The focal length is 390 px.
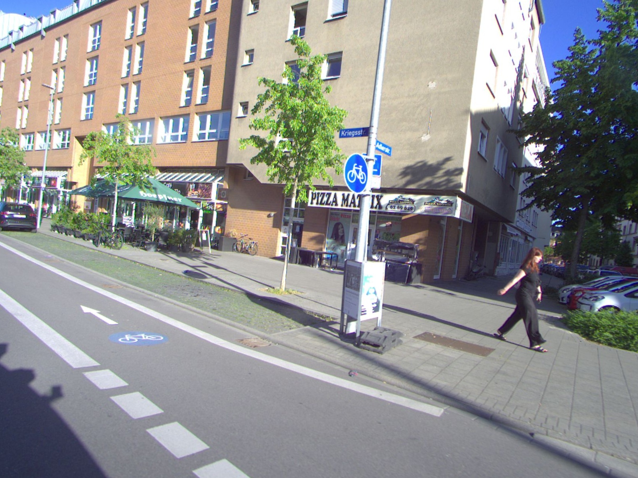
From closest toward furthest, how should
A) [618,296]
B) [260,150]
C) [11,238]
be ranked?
[260,150]
[618,296]
[11,238]

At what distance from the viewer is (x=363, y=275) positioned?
6.10 m

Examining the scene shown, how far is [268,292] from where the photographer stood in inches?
419

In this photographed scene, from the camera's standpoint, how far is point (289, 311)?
8.68 metres

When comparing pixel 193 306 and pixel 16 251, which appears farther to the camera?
pixel 16 251

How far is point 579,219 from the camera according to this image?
20826 mm

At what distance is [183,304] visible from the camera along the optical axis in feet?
27.7

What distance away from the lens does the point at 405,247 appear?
16800 millimetres

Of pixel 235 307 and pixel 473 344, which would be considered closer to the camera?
pixel 473 344

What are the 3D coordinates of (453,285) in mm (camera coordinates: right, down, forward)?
(6211, 2080, 18055)

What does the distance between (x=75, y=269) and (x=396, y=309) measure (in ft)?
31.8

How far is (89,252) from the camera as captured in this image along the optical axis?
16.7 m

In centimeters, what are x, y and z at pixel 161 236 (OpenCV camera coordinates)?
(-741, -11, 1861)

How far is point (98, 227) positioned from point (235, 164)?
7.42 m

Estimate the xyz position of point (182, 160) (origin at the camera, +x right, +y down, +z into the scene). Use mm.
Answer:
(-8771, -4852, 25562)

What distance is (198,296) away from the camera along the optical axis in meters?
9.34

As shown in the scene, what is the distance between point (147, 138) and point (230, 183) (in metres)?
9.30

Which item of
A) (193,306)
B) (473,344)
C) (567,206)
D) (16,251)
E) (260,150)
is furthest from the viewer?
(567,206)

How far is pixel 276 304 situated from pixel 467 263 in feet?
53.7

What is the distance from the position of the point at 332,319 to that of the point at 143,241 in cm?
1381

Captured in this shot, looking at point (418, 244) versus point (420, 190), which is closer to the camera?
point (420, 190)

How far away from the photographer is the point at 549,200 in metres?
20.3

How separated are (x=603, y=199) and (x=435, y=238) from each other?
10095 millimetres
